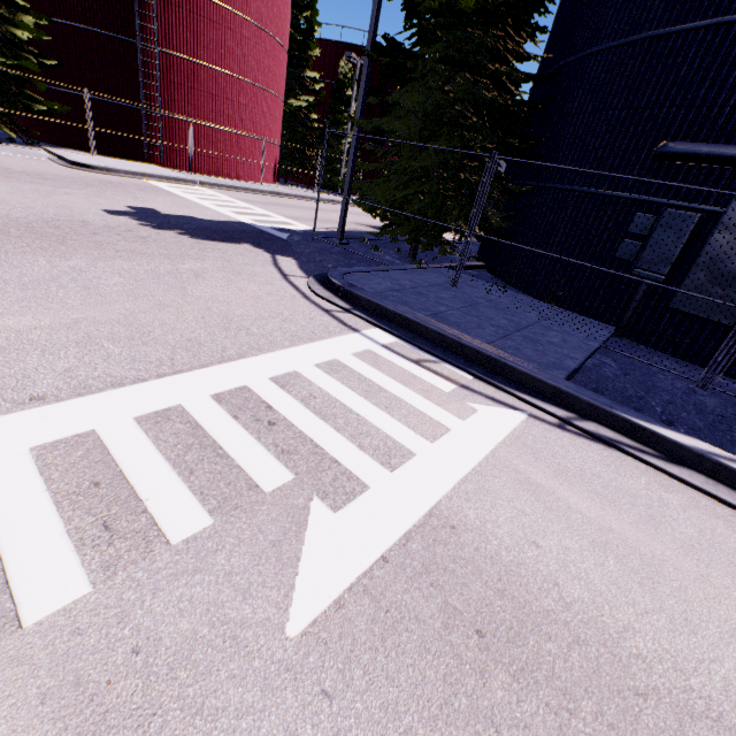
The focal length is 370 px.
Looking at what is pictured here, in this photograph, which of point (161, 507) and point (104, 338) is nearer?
point (161, 507)

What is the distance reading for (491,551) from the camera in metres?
2.78

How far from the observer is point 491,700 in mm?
1941

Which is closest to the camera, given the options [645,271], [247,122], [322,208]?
[645,271]

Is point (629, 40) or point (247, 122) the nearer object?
point (629, 40)

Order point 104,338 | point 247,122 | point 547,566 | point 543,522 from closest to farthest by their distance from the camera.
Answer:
point 547,566 < point 543,522 < point 104,338 < point 247,122

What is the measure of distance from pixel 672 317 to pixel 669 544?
22.7ft

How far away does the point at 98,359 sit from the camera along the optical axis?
3.93 metres

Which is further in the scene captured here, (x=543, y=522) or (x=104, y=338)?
(x=104, y=338)

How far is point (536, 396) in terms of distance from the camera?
515cm

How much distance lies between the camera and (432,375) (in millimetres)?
5227

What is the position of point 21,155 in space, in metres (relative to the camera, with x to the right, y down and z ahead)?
(-15.31, -9.37, 16.25)

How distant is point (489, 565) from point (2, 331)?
5.38 meters

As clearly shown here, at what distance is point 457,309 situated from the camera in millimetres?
7508

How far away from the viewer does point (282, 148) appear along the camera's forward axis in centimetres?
3312

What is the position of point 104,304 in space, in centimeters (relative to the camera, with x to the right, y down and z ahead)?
(-366, -89, 511)

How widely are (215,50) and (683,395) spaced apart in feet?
96.4

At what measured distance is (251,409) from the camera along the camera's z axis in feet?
12.1

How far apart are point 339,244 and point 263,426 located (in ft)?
32.0

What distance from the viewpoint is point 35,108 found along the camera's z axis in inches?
711

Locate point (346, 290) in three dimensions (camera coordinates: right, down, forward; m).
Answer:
(-0.42, -1.53, 7.27)

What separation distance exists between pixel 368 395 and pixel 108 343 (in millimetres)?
3070

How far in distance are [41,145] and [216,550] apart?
2764 centimetres
